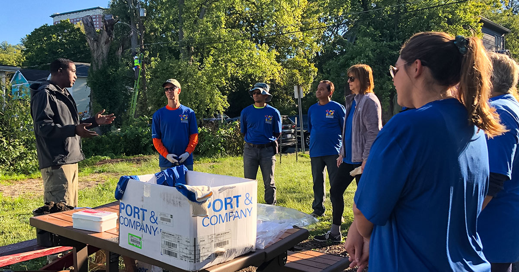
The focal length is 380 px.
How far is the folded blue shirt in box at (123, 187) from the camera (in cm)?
218.0
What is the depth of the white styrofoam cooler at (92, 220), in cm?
263.9
